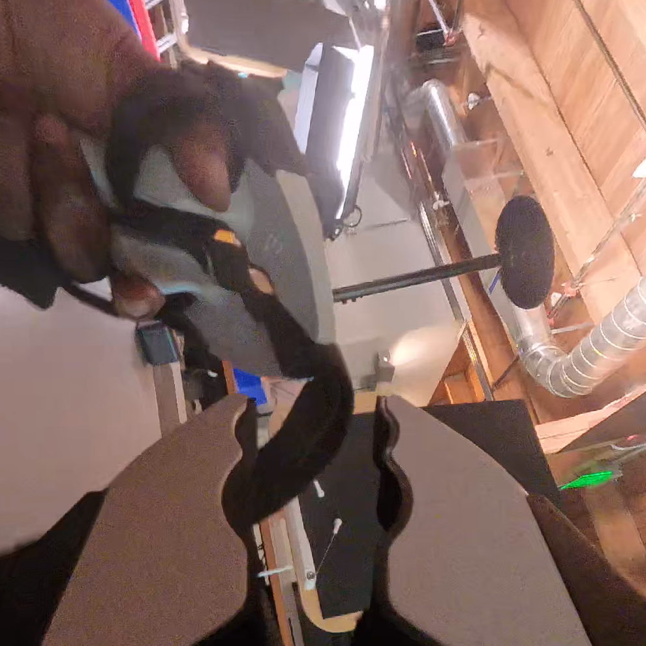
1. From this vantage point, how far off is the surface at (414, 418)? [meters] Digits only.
0.114
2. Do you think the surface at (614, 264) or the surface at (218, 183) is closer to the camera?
surface at (218, 183)
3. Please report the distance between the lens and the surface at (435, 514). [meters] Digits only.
0.085
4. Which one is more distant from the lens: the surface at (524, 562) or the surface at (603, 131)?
surface at (603, 131)
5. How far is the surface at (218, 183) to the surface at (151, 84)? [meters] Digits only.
0.039
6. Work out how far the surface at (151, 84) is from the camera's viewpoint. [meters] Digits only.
0.176
